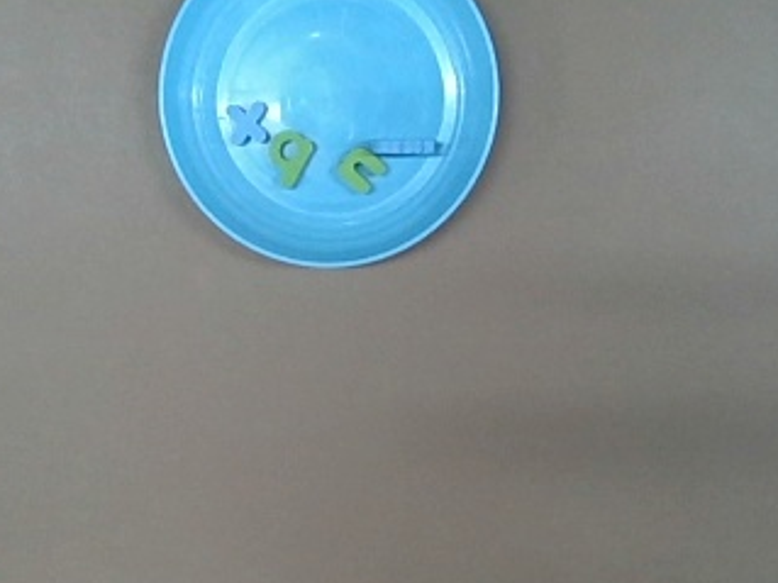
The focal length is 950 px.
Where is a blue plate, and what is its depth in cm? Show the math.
Pixel: (328, 98)
Edge pixels: (161, 72), (495, 114)
Apparent span = √((495 - 161)² + (114 - 72)²) = 337 px
Real span ≈ 19.8 cm
Distance from the camera = focal length · real span / apparent span = 950 · 19.8 / 337 = 55.8 cm
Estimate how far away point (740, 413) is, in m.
0.60
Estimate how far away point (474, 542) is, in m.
0.62
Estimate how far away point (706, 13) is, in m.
0.56
